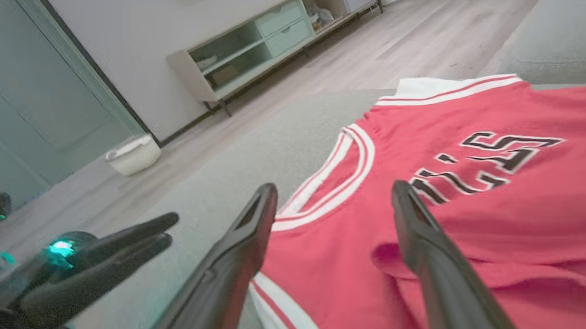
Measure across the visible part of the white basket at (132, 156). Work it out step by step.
Real size ≈ 29.8 cm
Opposite edges: (112, 168), (156, 143)
Size in the image = √((156 - 112)² + (168 - 143)²) = 51 px
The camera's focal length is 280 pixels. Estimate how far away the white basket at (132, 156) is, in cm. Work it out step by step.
Distance from the camera = focal length × real size / size in the image = 280 × 29.8 / 51 = 163.6 cm
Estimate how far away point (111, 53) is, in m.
1.72
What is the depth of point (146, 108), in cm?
190.1
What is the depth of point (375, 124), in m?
0.32
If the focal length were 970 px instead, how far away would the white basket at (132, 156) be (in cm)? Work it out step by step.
Distance from the camera = focal length × real size / size in the image = 970 × 29.8 / 51 = 566.8 cm
